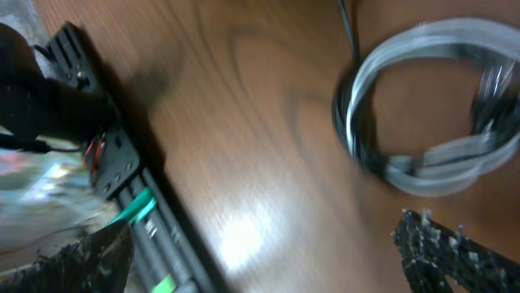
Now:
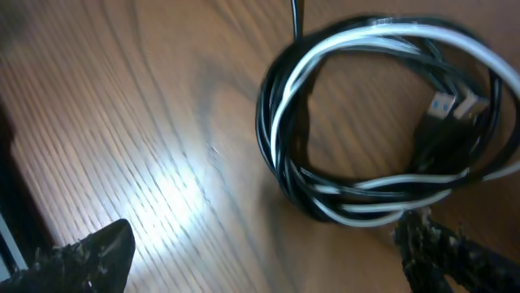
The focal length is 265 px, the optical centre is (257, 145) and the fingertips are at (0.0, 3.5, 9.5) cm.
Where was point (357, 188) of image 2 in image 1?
[427, 155]
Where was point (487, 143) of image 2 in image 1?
out of view
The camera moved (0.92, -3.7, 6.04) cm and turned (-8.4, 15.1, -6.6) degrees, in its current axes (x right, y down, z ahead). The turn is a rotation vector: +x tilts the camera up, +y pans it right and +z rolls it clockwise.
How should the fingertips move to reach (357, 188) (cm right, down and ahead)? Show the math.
Match in image 1: (427, 155)
Lens distortion: small
With the camera's turn undone = (427, 155) rotated by (8.4, -15.1, 6.6) degrees = (341, 131)
Parallax in y = 131 - 188 = -57 px
Pixels from centre = 131 - 145 = -14 px
Depth = (focal length · move down - pixels from centre · move ahead) / parallax = (265 · (-3.7) - (-14) · 6.04) / (-57) = (-980.5 - (-84.56)) / (-57) = -895.94 / (-57) = 15.7 cm
Right of the camera = (x - centre x) · depth / focal length = (357 - 257) · 15.7 / 265 = 5.9 cm
Down from the camera = (y - centre y) · depth / focal length = (188 - 145) · 15.7 / 265 = 2.5 cm
Offset = (right, down, depth) - fingertips = (5.9, 2.5, 15.7) - (0.0, 3.5, 9.5) = (5.9, -1.0, 6.2) cm
Is that point where the fingertips would close? no
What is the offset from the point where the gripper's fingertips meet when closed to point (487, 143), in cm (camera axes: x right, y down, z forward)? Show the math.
Match in image 1: out of view, so can't triangulate
Estimated depth ≈ 15.2 cm
Right of the camera ≈ 13.4 cm
Down from the camera ≈ -0.1 cm
Offset = (right, down, depth) - fingertips = (13.4, -0.1, 15.2) - (0.0, 3.5, 9.5) = (13.4, -3.6, 5.7) cm
Is that point where the fingertips would close? no
